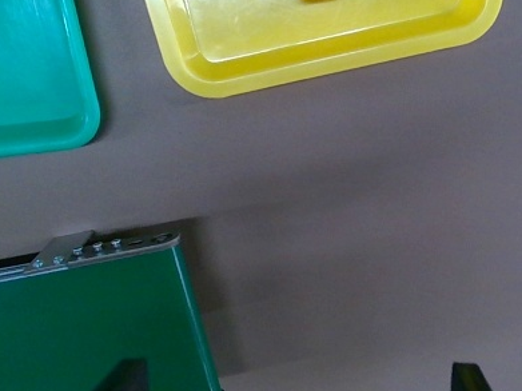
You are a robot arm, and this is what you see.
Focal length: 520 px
[request] Measuring x from the photo's centre, increasing to the right, is the green tray at x=2, y=86's horizontal error positive or negative?
1. positive
2. negative
[reply] 2
[request] If each half of the frame held a separate inventory, which half's inventory, right or left, would contain the green tray at x=2, y=86?
1. right
2. left
[reply] 2
